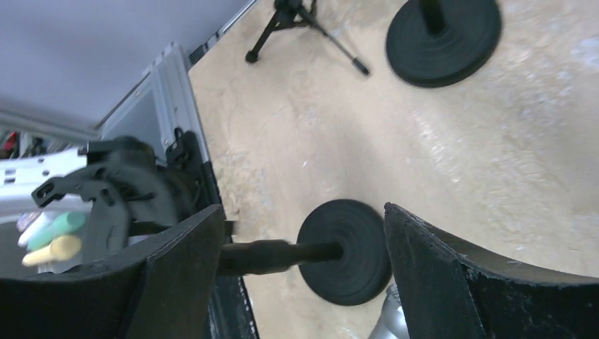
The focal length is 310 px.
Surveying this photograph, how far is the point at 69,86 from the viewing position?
0.57 meters

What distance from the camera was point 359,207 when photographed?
12.60 inches

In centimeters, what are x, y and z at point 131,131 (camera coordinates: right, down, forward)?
(-34.7, -8.6, 60.9)

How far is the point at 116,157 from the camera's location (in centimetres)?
34.2

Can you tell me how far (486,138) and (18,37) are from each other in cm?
66.3

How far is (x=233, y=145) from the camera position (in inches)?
17.71

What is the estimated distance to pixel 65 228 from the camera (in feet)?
1.95

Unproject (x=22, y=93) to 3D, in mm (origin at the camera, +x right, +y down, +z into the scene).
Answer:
(-514, -146, 550)

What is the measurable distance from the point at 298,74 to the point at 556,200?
308mm

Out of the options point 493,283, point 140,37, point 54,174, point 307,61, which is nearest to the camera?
point 493,283

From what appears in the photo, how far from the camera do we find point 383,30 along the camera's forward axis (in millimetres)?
351

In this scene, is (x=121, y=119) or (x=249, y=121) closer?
(x=249, y=121)

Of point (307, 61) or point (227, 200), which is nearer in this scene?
point (307, 61)

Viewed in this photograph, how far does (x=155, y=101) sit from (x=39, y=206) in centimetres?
30.9

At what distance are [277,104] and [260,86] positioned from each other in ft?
0.15

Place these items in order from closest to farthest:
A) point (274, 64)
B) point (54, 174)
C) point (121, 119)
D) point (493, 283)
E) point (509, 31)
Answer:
1. point (493, 283)
2. point (509, 31)
3. point (54, 174)
4. point (274, 64)
5. point (121, 119)

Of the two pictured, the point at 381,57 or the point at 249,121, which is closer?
the point at 381,57

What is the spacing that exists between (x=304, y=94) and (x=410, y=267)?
316 mm

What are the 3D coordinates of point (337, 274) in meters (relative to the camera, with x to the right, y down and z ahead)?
(0.034, 0.104, 0.317)

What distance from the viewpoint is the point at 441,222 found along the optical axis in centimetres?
28.4

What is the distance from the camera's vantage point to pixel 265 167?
1.344 ft

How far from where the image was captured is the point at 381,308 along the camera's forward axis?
0.30 m

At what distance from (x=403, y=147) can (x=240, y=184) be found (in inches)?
8.90
